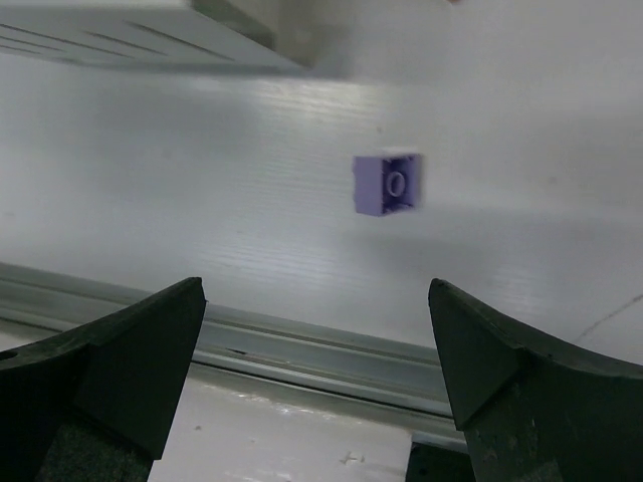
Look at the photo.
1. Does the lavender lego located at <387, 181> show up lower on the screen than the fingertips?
No.
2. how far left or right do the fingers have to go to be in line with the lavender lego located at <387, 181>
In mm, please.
Right: 36 millimetres.
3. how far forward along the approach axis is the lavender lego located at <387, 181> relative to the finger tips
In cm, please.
7.8 centimetres.
